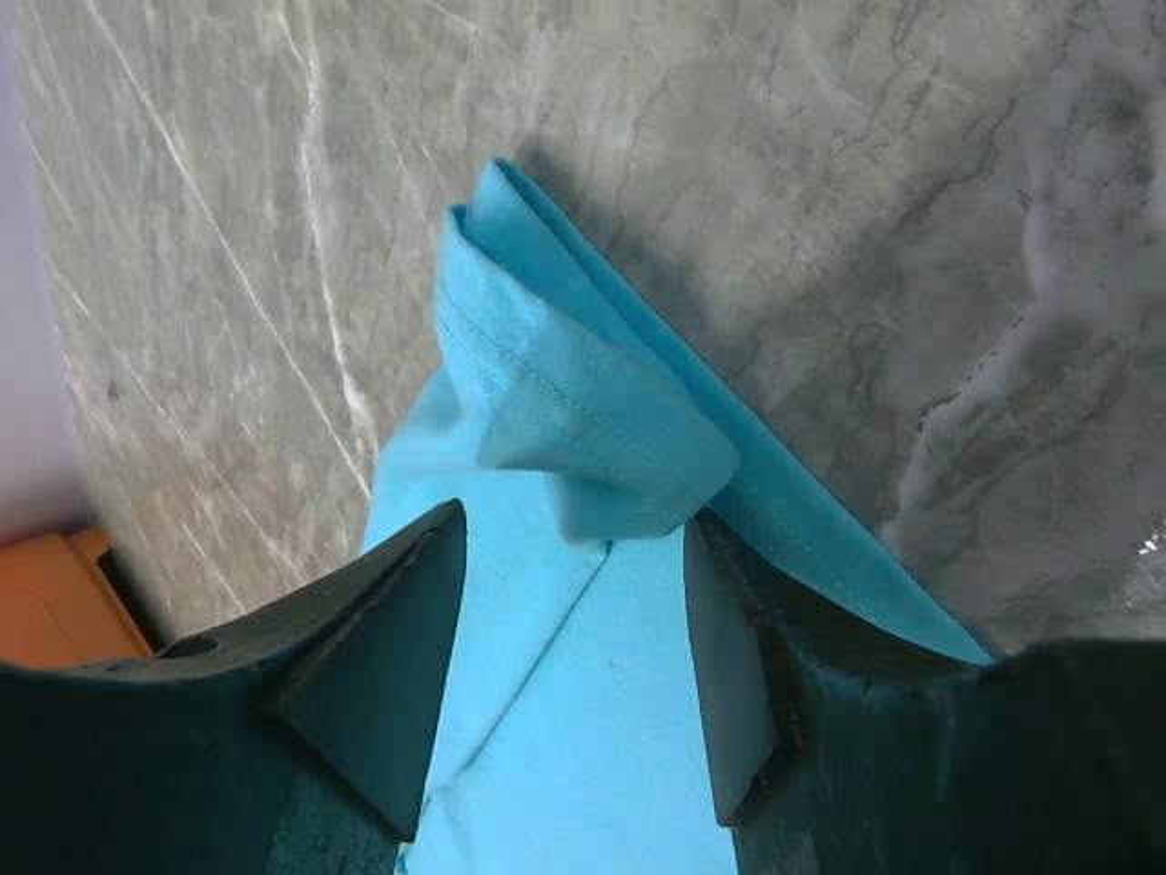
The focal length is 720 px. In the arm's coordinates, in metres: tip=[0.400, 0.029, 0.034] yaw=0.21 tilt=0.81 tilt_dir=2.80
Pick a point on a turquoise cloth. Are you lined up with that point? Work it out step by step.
Turquoise cloth: at (580, 432)
Spot straight below the gripper: (602, 503)
Error right in the picture ≈ -0.003 m
Error up in the picture ≈ 0.018 m
Picture right, in the arm's axes = (cos(yaw), sin(yaw)) = (cos(0.21), sin(0.21)) = (0.978, 0.208)
Picture up, in the arm's axes = (-sin(yaw), cos(yaw)) = (-0.208, 0.978)
Move = error right × picture right + error up × picture up = -0.003 × (0.978, 0.208) + 0.018 × (-0.208, 0.978) = (-0.007, 0.017) m
Goal = tip + move = (0.400, 0.029) + (-0.007, 0.017) = (0.393, 0.046) m
Length of the move = √((-0.007)² + 0.017²) = 0.018 m
Lined up (within 0.02 m)? 0.018 < 0.02, so yes
